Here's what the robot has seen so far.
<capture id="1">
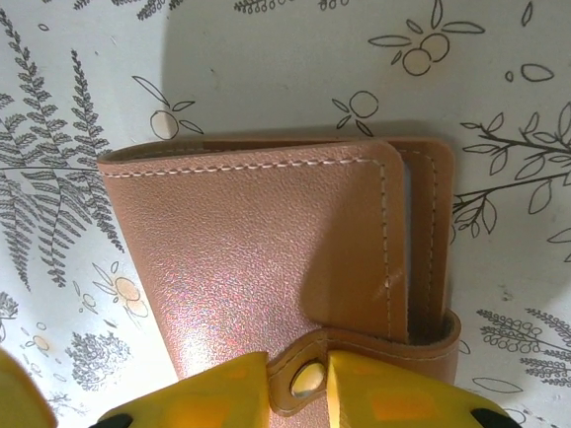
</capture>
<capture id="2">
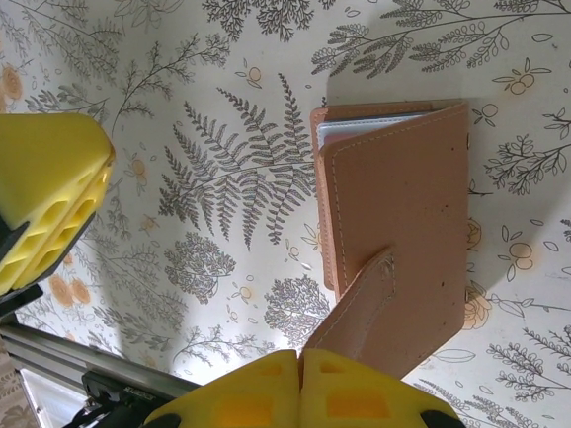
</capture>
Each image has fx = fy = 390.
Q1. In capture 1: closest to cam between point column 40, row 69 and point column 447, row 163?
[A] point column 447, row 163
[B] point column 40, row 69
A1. A

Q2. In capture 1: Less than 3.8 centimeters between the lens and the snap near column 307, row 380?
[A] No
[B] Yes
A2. A

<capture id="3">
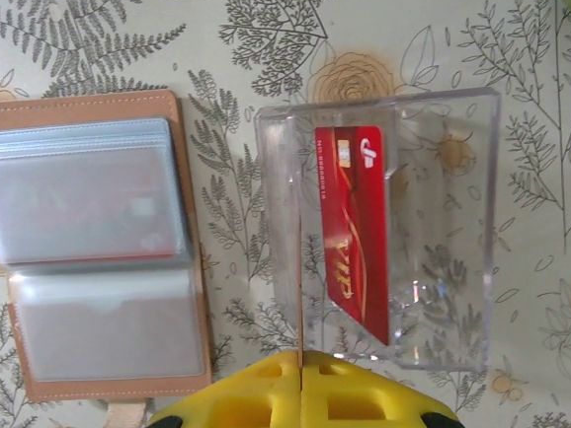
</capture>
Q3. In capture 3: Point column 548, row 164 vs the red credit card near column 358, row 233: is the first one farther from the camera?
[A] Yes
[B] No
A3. A

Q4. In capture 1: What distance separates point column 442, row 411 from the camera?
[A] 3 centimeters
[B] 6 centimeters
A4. B

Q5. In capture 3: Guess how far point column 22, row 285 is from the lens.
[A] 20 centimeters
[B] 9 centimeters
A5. A

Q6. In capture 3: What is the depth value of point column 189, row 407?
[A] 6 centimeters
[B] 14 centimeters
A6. A

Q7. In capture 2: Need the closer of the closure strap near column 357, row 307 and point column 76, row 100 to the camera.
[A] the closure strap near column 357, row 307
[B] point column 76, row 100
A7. A

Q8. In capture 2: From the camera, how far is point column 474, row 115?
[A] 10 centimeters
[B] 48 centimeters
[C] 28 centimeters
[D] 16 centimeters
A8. D

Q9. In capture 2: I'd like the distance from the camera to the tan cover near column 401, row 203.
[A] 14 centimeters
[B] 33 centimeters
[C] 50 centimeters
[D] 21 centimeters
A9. A

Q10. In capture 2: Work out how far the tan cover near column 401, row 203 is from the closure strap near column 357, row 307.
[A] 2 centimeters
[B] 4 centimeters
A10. B

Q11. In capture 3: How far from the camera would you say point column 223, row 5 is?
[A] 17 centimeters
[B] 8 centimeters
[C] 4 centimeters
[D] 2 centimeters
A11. A

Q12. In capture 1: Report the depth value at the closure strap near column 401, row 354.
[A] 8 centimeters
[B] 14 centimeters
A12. A

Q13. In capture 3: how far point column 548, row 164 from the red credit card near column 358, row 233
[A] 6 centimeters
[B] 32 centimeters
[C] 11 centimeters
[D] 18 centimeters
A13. C

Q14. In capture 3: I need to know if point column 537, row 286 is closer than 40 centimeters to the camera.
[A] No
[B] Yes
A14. B

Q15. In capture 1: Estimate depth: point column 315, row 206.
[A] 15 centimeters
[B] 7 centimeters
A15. B

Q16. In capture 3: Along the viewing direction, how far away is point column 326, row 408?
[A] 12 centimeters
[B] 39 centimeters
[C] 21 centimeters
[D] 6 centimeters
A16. D

